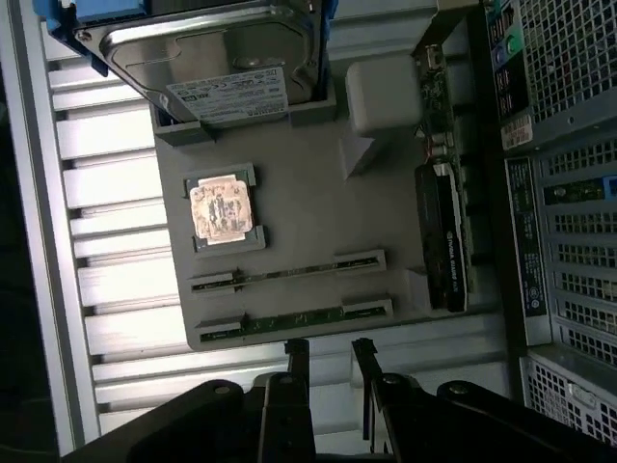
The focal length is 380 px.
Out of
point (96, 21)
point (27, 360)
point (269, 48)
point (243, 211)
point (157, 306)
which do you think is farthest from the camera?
point (27, 360)

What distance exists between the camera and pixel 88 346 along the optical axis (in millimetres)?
306

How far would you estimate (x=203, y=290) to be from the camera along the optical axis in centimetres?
27.0

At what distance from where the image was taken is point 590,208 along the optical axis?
230 millimetres

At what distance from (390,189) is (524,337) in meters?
0.153

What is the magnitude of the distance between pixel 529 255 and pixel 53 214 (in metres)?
0.373

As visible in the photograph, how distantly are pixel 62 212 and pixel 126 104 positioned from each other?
101mm

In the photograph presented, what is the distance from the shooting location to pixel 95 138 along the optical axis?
11.82 inches

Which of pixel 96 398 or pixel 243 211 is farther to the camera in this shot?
pixel 96 398

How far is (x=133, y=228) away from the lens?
30.2 centimetres

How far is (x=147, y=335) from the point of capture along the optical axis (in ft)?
0.995

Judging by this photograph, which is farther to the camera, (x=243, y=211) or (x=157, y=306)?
(x=157, y=306)

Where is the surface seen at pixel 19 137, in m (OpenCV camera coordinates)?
(-0.231, -0.079, 0.301)

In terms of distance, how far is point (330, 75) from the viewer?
0.826ft

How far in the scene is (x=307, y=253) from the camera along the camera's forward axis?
291mm

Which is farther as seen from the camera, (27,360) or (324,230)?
(27,360)

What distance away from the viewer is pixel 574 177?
0.790 ft

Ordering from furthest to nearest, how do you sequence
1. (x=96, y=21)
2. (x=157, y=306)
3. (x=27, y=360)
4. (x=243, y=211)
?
(x=27, y=360) > (x=157, y=306) > (x=243, y=211) > (x=96, y=21)

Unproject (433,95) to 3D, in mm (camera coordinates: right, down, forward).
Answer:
(74, -84, 223)

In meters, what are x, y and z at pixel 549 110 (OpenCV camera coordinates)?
(0.146, -0.076, 0.228)

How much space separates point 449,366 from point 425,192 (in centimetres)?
14.8

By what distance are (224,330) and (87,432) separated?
0.153 m

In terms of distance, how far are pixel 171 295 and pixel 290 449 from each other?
25.1 cm
